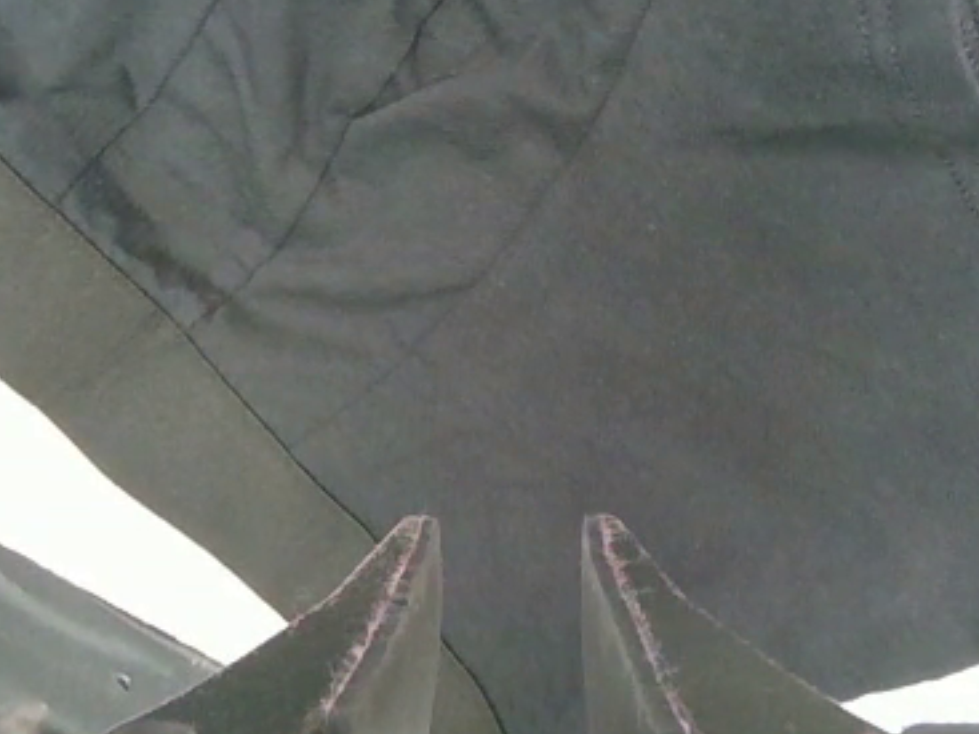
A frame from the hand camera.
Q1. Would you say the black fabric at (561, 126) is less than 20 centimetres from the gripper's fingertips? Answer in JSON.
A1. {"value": true}

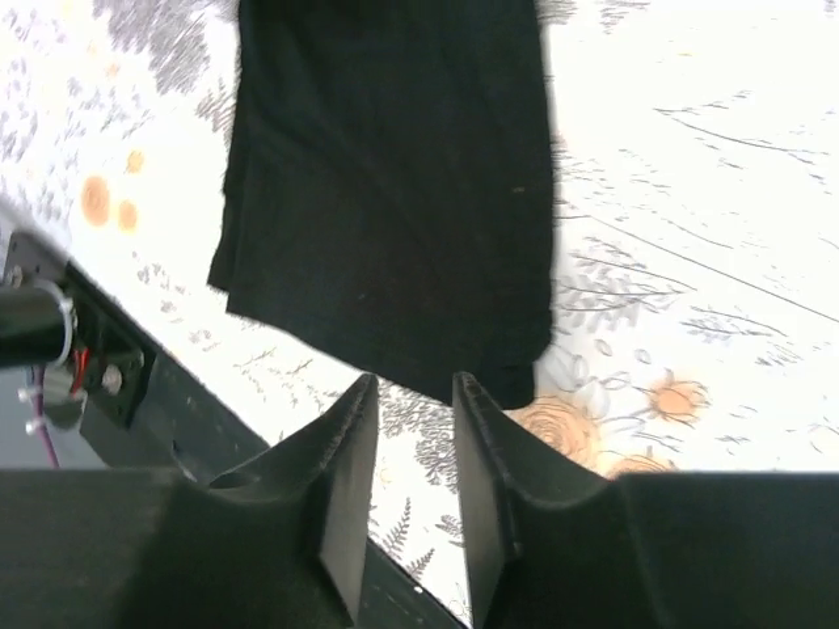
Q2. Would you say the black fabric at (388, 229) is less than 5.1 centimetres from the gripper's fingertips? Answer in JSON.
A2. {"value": false}

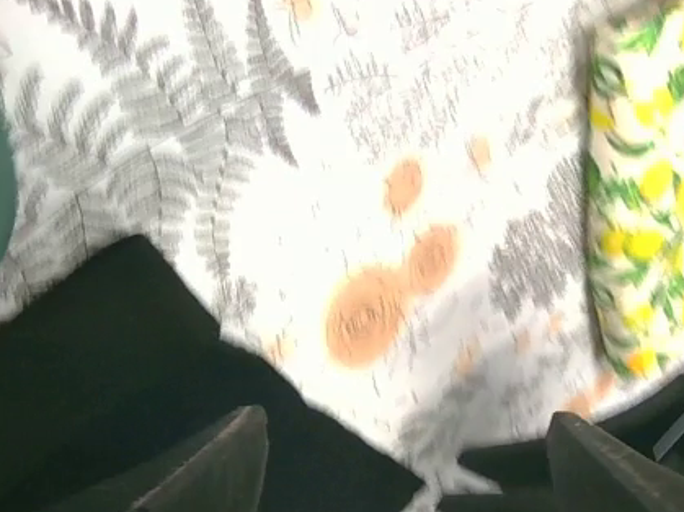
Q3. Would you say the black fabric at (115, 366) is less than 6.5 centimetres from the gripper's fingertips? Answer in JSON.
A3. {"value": false}

